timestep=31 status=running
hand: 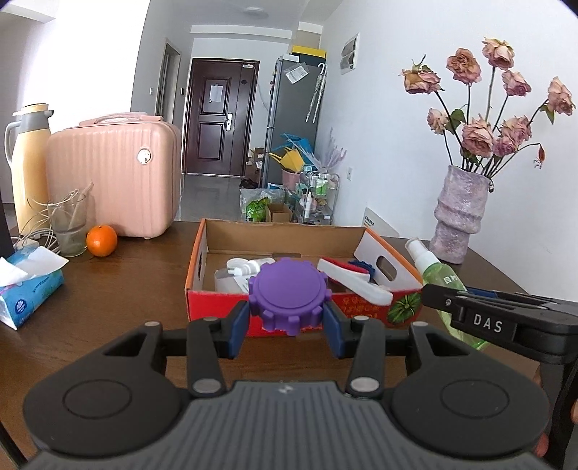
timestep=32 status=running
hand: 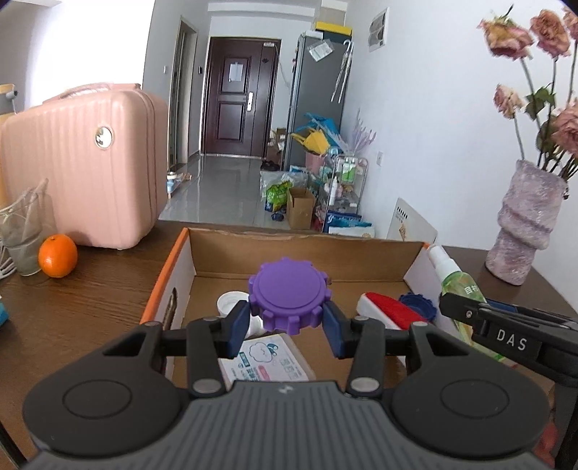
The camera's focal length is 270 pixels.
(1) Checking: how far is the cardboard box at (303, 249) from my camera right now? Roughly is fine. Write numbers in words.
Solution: Thirty-four centimetres
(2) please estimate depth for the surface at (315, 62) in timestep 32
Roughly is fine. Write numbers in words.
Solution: Two hundred thirty-six centimetres
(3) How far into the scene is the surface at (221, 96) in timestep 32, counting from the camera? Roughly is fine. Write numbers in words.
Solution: Three hundred ninety-nine centimetres
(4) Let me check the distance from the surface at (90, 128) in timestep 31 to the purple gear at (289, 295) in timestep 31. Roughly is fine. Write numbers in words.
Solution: Fifty-one centimetres
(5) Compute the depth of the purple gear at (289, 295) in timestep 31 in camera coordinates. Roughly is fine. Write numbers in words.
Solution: Sixteen centimetres
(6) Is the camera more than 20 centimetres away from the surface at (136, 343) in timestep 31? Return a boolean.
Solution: False
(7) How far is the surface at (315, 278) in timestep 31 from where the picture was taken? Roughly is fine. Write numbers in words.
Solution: Seventeen centimetres
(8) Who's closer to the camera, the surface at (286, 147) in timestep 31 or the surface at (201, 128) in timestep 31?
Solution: The surface at (286, 147) in timestep 31
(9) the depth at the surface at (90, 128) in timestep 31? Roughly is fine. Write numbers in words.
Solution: Thirty-nine centimetres
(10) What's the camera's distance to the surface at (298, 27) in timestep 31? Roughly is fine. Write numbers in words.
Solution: Two hundred eighty-five centimetres
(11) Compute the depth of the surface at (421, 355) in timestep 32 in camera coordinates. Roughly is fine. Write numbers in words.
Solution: Seven centimetres
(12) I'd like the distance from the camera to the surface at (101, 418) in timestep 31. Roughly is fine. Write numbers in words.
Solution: Four centimetres
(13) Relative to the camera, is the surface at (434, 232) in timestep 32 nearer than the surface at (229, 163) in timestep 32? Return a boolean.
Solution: True
